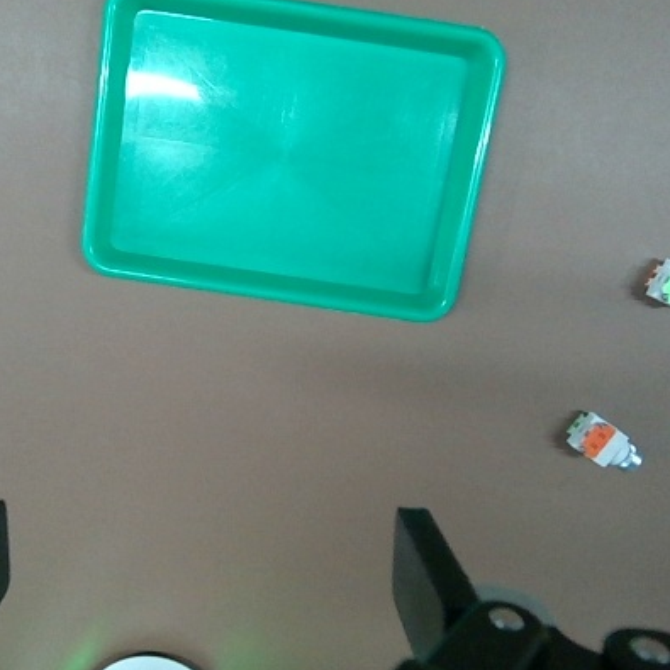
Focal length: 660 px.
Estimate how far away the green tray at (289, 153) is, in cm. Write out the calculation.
Real size ~ 33.3 cm
Edges: (95, 122), (479, 179)
Size in pixels = sqrt((479 - 95)**2 + (179 - 122)**2) = 388 px
Depth = focal length * real size / size in pixels = 660 * 33.3 / 388 = 56.6 cm
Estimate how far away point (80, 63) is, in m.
0.573
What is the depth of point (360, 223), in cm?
59.7
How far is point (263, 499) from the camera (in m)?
0.657
